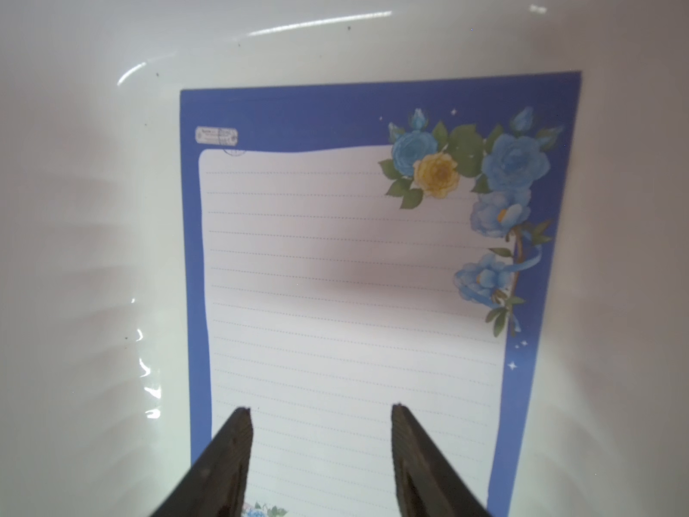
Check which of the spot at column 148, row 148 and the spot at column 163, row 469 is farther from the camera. The spot at column 163, row 469.
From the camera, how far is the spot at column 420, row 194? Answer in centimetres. 13.0 cm.
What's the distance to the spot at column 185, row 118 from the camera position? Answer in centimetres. 14.0 cm.
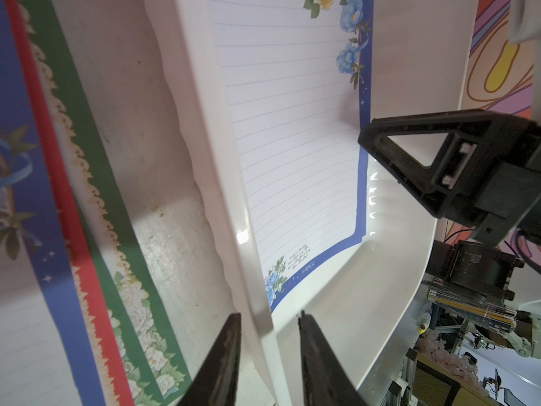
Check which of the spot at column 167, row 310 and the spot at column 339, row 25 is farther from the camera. The spot at column 339, row 25.
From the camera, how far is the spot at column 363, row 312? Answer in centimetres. 25.0 cm.
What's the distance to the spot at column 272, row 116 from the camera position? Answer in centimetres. 15.0 cm.
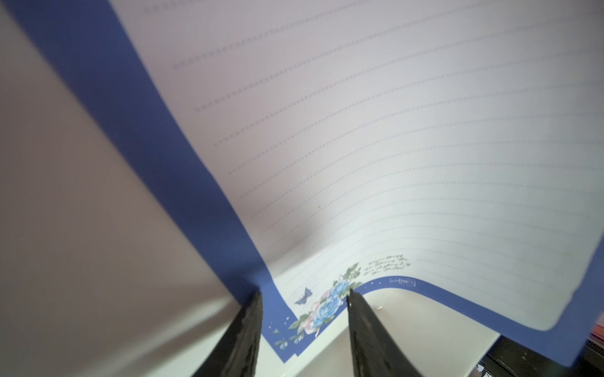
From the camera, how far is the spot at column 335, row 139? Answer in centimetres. 7.3 cm.
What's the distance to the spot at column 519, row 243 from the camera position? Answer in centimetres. 9.2 cm.
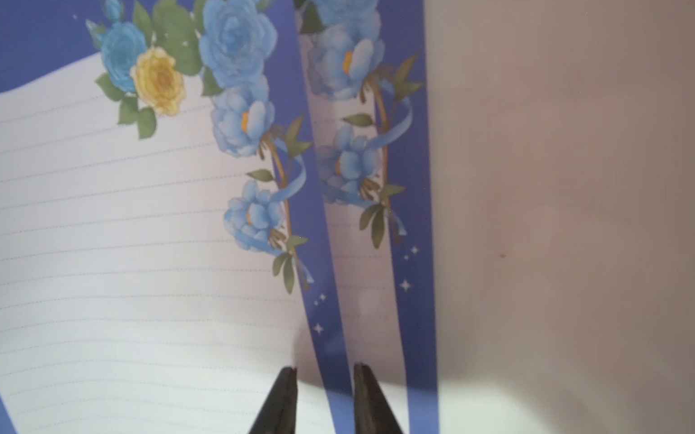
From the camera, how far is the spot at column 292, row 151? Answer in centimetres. 8.4 cm.
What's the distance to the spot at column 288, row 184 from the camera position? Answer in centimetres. 8.7 cm.
